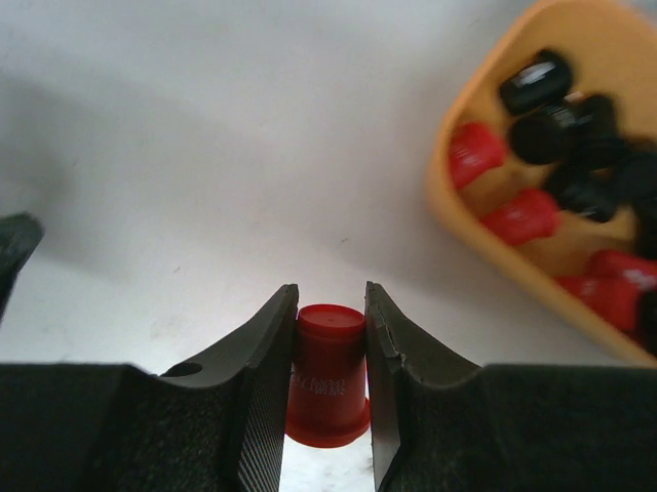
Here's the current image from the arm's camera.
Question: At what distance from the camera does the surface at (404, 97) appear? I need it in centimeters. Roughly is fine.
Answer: 28

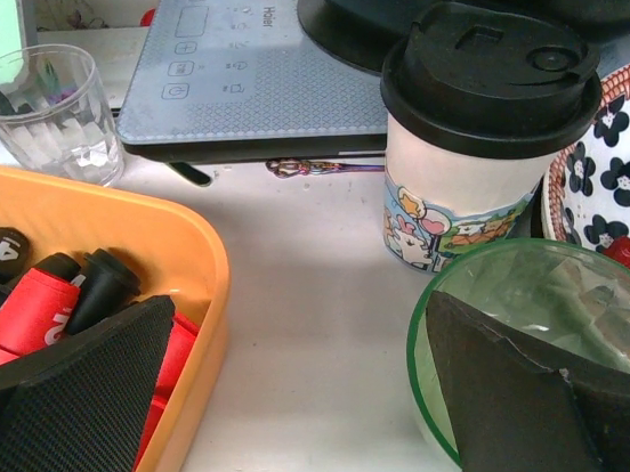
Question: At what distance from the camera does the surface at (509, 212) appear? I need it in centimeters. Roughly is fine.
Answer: 21

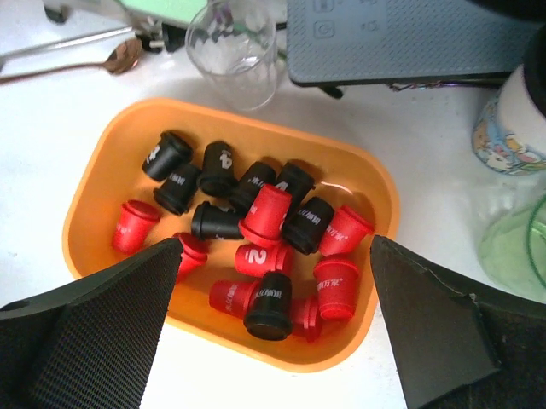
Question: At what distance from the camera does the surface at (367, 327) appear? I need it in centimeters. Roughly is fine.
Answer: 22

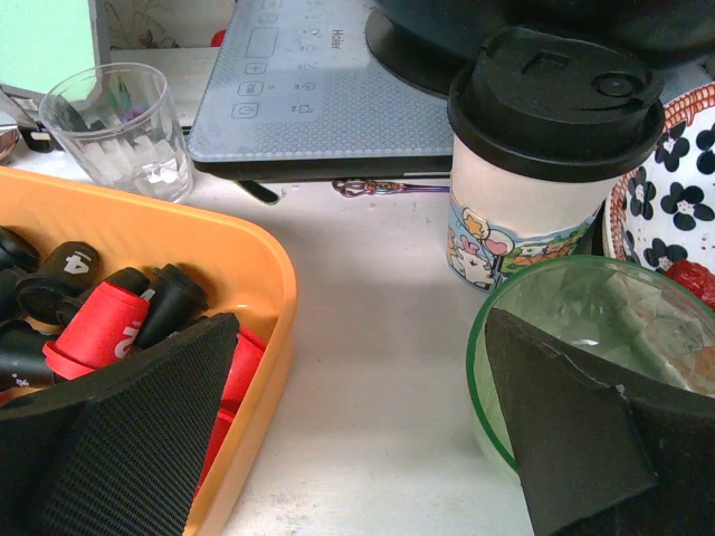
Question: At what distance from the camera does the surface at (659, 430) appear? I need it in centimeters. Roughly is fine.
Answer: 6

